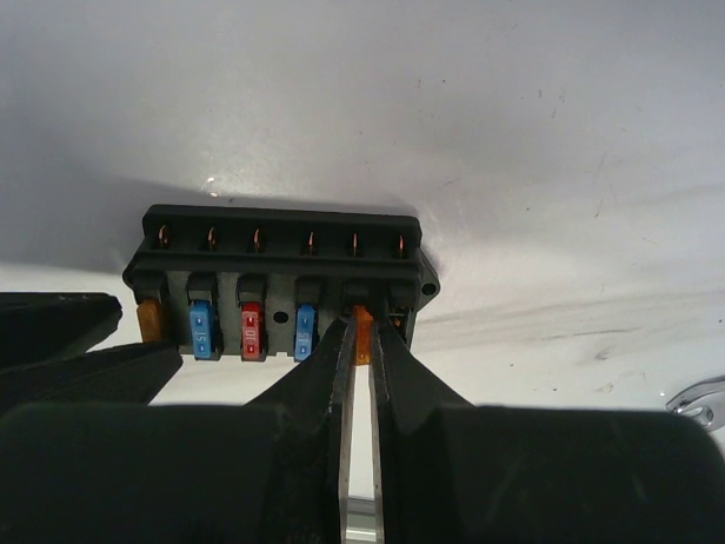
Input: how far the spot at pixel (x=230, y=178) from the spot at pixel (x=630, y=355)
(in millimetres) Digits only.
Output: 191
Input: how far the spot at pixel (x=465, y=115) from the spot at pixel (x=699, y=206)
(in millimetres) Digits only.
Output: 99
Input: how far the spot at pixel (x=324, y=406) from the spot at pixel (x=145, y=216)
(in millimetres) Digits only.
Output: 110
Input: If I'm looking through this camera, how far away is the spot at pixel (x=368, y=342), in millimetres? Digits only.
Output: 117
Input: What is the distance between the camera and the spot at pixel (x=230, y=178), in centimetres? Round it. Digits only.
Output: 16
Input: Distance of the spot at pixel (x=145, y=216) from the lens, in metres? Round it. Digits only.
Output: 0.15
